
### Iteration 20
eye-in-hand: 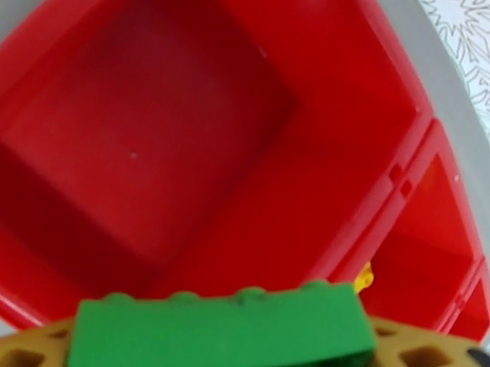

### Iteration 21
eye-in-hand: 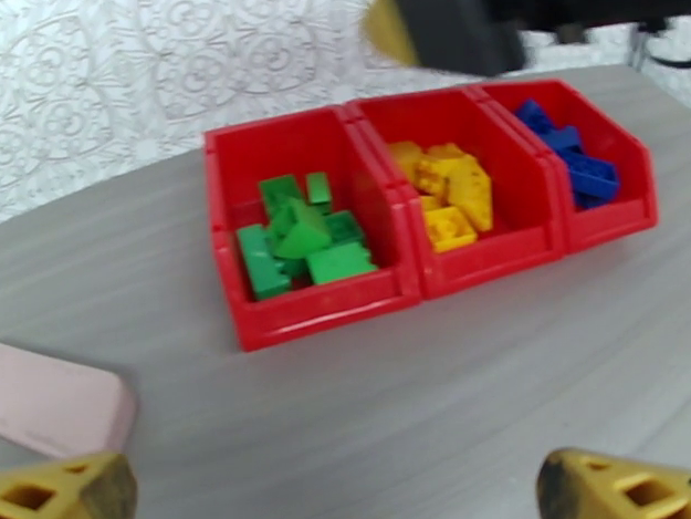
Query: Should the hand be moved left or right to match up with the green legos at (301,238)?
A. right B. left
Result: B
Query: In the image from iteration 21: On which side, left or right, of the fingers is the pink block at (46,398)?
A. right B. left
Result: B
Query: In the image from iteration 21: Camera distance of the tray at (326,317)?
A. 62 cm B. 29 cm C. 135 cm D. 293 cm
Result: B
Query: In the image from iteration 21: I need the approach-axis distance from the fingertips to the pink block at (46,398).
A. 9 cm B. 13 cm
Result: B
